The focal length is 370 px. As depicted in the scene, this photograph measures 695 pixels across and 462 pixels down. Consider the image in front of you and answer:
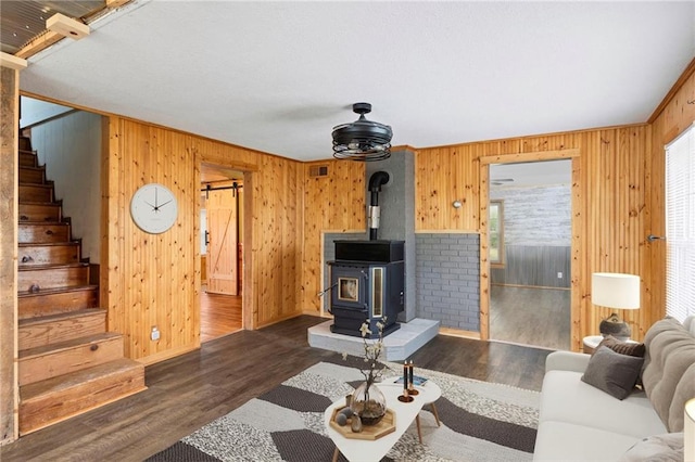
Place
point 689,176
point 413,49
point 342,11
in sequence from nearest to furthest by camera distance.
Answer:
1. point 342,11
2. point 413,49
3. point 689,176

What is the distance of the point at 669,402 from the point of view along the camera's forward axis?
1800 mm

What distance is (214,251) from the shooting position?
812 centimetres

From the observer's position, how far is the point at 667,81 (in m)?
2.88

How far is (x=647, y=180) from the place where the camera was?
395 centimetres

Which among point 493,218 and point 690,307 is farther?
point 493,218

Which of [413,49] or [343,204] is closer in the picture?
[413,49]

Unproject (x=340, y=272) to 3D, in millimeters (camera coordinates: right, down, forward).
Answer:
(-90, 534, 4688)

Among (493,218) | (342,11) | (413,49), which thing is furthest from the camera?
(493,218)

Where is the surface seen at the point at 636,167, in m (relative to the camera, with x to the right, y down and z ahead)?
(3.17, -0.70, 4.02)

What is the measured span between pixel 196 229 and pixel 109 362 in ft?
5.62

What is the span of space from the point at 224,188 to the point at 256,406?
5891 millimetres

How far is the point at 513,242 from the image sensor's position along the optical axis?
30.8 feet

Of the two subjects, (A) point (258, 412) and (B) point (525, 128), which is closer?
(A) point (258, 412)

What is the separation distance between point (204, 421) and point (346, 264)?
240cm

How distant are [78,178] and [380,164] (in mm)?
3680

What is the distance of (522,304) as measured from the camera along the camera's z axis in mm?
7105

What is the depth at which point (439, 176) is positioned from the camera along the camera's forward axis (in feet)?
17.0

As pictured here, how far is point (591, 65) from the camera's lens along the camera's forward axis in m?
2.57

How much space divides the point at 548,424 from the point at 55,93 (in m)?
4.31

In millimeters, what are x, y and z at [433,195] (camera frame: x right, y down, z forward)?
(1235, -505, 5246)

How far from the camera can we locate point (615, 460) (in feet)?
5.25

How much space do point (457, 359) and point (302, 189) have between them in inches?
145
